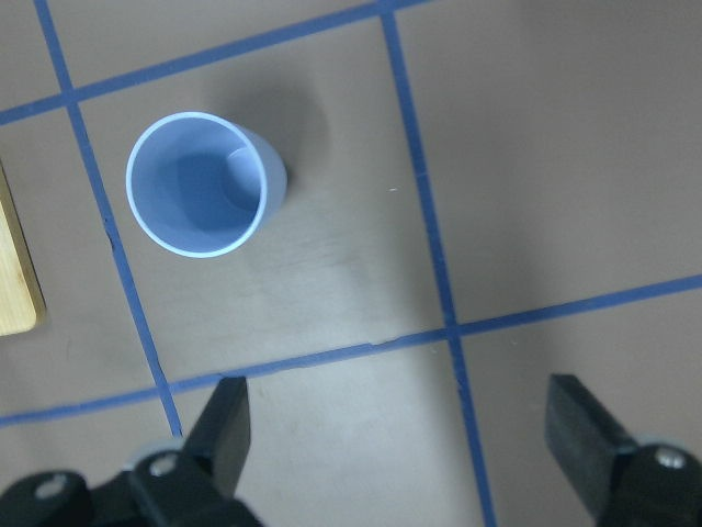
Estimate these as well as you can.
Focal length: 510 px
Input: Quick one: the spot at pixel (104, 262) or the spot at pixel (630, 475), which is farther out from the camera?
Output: The spot at pixel (104, 262).
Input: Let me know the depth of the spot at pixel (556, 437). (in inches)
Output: 5.4 inches.
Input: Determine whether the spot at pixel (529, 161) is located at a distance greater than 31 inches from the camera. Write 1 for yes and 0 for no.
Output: 0
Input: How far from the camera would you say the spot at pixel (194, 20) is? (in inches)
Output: 14.3 inches.
